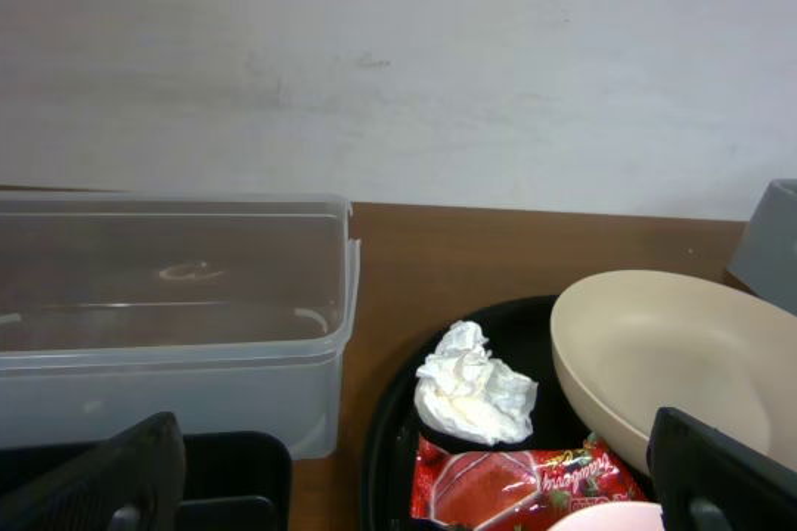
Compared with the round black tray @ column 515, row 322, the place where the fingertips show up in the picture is lower.
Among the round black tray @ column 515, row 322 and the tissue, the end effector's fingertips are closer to the tissue.
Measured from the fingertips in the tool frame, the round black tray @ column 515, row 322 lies 7.8 centimeters to the right, 15.2 centimeters down and 27.7 centimeters forward.
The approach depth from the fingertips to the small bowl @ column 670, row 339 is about 25.6 centimeters.
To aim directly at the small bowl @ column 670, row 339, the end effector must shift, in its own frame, down.
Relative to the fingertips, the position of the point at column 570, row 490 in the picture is lower.
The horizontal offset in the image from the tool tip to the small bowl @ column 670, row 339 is 20.3 centimeters to the right.
